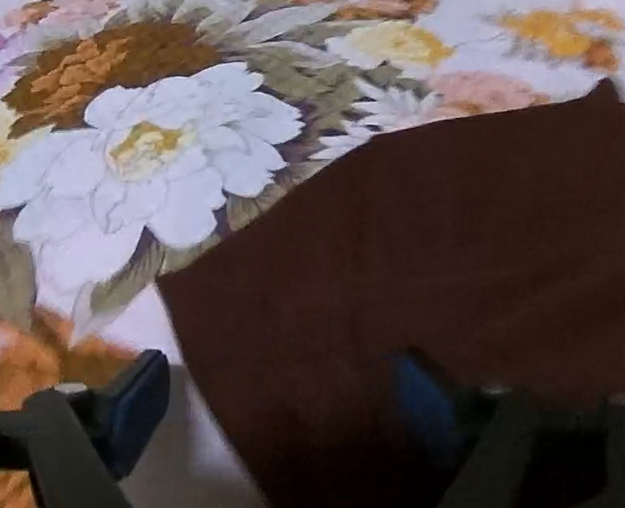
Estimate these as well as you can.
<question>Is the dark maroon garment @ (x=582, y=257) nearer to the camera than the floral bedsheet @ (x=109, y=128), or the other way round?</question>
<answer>The dark maroon garment</answer>
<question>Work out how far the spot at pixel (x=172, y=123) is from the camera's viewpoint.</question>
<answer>Around 25.9 cm</answer>
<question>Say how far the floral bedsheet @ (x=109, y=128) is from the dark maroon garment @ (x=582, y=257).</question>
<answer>Around 20.7 cm</answer>
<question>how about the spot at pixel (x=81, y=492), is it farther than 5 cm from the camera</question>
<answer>Yes</answer>
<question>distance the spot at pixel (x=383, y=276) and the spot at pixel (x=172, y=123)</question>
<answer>Around 13.2 cm</answer>
